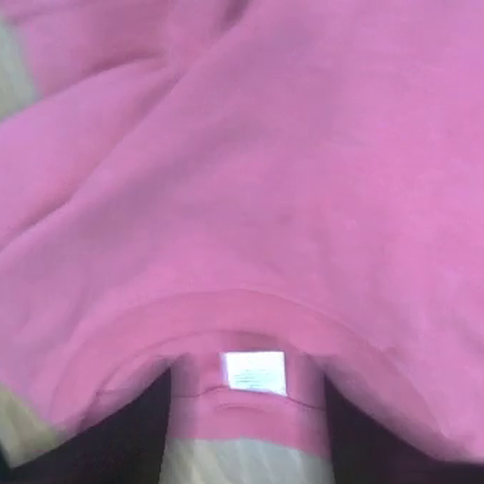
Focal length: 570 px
(1) For reaching the tag, does the pink cloth at <421, 170> go up or down in the picture?
A. up
B. down
Solution: B
(2) With the gripper fixed, is moving the pink cloth at <421, 170> to the right what it would take to align them?
A. Yes
B. No
Solution: B
(3) To get the tag over to the pink cloth at <421, 170>, would it have to go right or left in the image?
A. right
B. left
Solution: A
(4) Is advancing the gripper 9 centimetres enough to take its fingertips past the tag?
A. Yes
B. No
Solution: A
